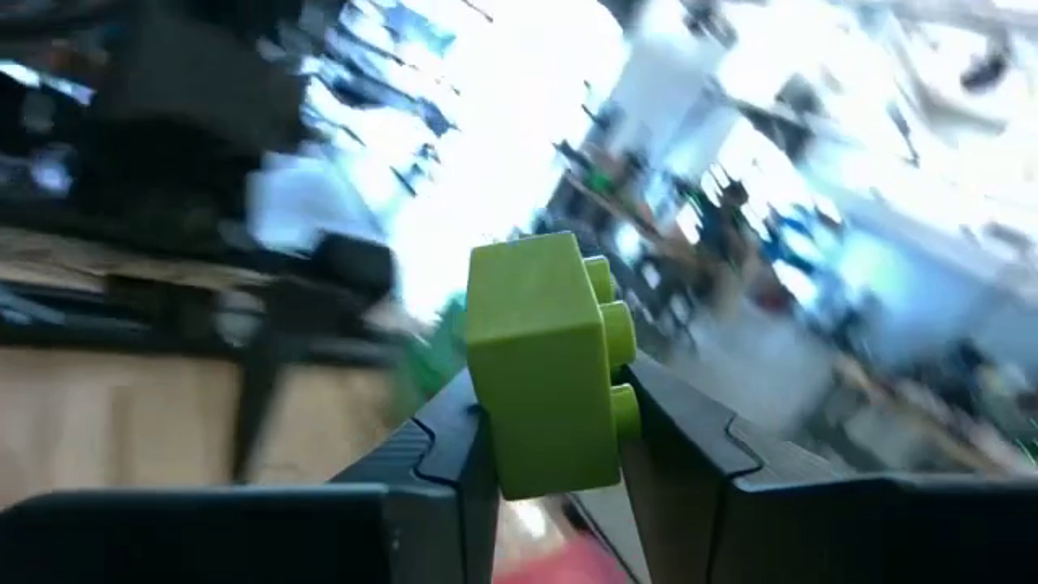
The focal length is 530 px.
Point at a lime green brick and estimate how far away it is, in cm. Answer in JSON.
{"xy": [549, 339], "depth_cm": 8.0}
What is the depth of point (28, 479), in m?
0.36
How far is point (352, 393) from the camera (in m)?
0.60
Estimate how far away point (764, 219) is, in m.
3.75
